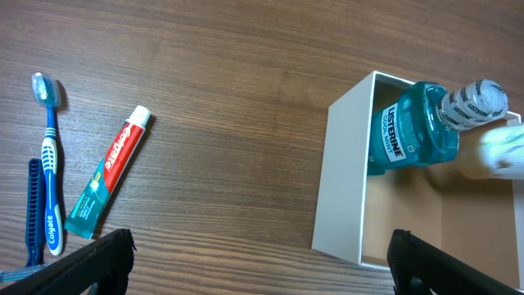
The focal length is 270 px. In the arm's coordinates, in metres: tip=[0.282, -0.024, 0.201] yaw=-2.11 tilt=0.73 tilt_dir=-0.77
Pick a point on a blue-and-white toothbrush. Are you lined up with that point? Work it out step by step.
Blue-and-white toothbrush: at (46, 93)
Spot straight below the gripper: (222, 224)
Gap right in the picture ≈ -0.191 m
Gap up in the picture ≈ 0.132 m
Picture right, in the arm's axes = (cos(yaw), sin(yaw)) = (cos(-2.11), sin(-2.11)) = (-0.513, -0.858)
Picture up, in the arm's axes = (-sin(yaw), cos(yaw)) = (0.858, -0.513)
Move = gap right * picture right + gap up * picture up = -0.191 * (-0.513, -0.858) + 0.132 * (0.858, -0.513) = (0.211, 0.096) m
New position = tip + move = (0.282, -0.024) + (0.211, 0.096) = (0.493, 0.072) m
Distance to move = sqrt(0.211^2 + 0.096^2) = 0.232 m
Lined up (within 0.02 m)? 0.232 >= 0.02, so no
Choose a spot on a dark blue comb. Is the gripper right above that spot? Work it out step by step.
Dark blue comb: at (37, 179)
Spot straight below the gripper: (222, 224)
Gap right in the picture ≈ -0.187 m
Gap up in the picture ≈ 0.042 m
Picture right, in the arm's axes = (cos(yaw), sin(yaw)) = (cos(-2.11), sin(-2.11)) = (-0.513, -0.858)
Picture up, in the arm's axes = (-sin(yaw), cos(yaw)) = (0.858, -0.513)
Move = gap right * picture right + gap up * picture up = -0.187 * (-0.513, -0.858) + 0.042 * (0.858, -0.513) = (0.132, 0.139) m
New position = tip + move = (0.282, -0.024) + (0.132, 0.139) = (0.414, 0.115) m
Distance to move = sqrt(0.132^2 + 0.139^2) = 0.192 m
Lined up (within 0.02 m)? 0.192 >= 0.02, so no
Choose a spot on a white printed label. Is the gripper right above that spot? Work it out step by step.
White printed label: at (394, 148)
Spot straight below the gripper: (222, 224)
Gap right in the picture ≈ 0.153 m
Gap up in the picture ≈ 0.072 m
Picture right, in the arm's axes = (cos(yaw), sin(yaw)) = (cos(-2.11), sin(-2.11)) = (-0.513, -0.858)
Picture up, in the arm's axes = (-sin(yaw), cos(yaw)) = (0.858, -0.513)
Move = gap right * picture right + gap up * picture up = 0.153 * (-0.513, -0.858) + 0.072 * (0.858, -0.513) = (-0.017, -0.168) m
New position = tip + move = (0.282, -0.024) + (-0.017, -0.168) = (0.265, -0.192) m
Distance to move = sqrt((-0.017)^2 + (-0.168)^2) = 0.169 m
Lined up (within 0.02 m)? 0.169 >= 0.02, so no
